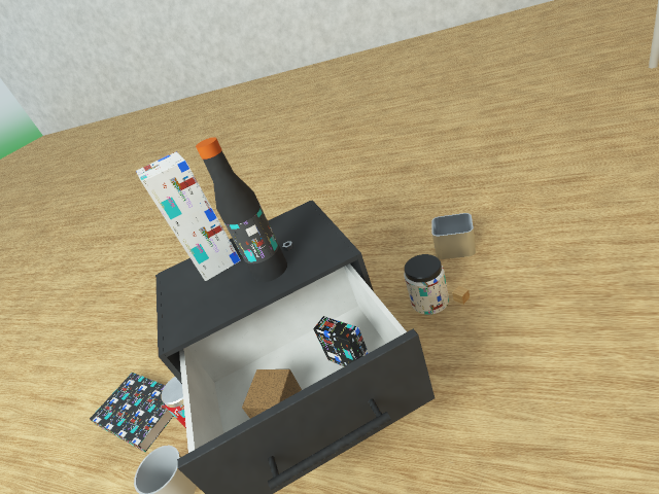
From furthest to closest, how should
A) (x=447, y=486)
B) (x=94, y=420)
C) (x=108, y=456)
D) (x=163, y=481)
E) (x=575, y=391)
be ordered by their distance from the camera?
(x=94, y=420)
(x=108, y=456)
(x=163, y=481)
(x=575, y=391)
(x=447, y=486)

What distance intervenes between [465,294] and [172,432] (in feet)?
2.29

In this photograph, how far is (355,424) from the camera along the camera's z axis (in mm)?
529

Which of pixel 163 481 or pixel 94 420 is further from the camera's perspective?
pixel 94 420

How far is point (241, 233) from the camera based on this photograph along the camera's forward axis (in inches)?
23.37

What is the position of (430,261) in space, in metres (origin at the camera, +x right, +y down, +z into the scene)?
(0.218, 0.032, 0.869)

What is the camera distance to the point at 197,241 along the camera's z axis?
0.67 m

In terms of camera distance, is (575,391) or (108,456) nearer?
(575,391)

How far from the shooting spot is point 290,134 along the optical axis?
2163mm

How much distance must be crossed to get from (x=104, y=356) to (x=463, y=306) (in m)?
0.97

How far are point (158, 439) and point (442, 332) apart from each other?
64.2cm

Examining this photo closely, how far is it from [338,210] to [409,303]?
528 millimetres

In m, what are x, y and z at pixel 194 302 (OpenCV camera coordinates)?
(-0.223, 0.091, 0.666)

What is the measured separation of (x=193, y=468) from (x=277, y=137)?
1.93 metres

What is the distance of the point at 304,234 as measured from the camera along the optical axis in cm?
73.0

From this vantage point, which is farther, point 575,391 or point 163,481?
point 163,481

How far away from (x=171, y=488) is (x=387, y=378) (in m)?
0.45

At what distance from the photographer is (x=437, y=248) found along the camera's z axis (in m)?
1.02

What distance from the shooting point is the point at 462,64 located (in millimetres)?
2228

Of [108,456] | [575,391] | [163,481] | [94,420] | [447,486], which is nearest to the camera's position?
[447,486]

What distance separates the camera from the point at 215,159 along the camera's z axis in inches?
21.41

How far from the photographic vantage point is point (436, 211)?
3.962 ft

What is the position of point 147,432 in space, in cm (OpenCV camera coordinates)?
(-37.9, 38.7, 84.4)
